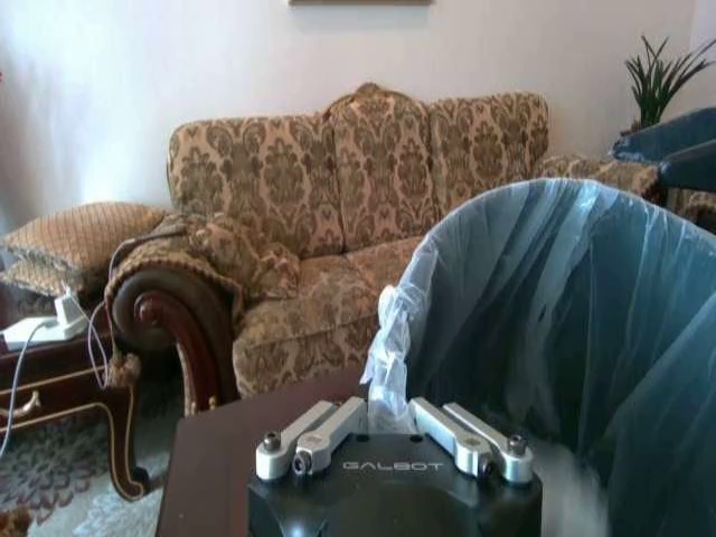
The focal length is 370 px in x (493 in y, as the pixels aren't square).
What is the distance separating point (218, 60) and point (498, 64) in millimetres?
1655

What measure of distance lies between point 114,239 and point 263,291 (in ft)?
2.04

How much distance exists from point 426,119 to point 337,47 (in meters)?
0.57

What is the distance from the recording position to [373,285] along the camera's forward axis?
4.707 ft

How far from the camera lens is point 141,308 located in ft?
3.53

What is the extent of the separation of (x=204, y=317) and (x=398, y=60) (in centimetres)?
156.1

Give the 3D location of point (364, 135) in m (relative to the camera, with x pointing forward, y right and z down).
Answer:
(1.823, 0.004, -0.518)

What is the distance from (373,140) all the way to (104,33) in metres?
1.29

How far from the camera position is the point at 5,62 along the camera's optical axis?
1.57 metres

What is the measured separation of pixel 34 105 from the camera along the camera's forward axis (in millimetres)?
1626

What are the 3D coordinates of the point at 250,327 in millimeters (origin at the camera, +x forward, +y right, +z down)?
(1218, -381, 136)

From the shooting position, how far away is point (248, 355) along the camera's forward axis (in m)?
1.17

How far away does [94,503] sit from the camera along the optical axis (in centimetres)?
129.9

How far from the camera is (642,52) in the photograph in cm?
260.1

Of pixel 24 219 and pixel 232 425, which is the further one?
pixel 24 219

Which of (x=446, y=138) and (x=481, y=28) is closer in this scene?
(x=446, y=138)

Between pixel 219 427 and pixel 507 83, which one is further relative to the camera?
pixel 507 83

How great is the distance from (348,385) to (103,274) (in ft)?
3.58

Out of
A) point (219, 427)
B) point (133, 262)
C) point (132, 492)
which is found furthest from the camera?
point (132, 492)

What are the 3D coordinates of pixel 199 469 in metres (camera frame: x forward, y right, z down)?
(0.658, -0.299, 0.268)

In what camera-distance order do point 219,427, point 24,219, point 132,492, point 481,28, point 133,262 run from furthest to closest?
point 481,28
point 24,219
point 132,492
point 133,262
point 219,427

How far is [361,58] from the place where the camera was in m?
2.02

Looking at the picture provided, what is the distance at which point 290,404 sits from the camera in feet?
2.60
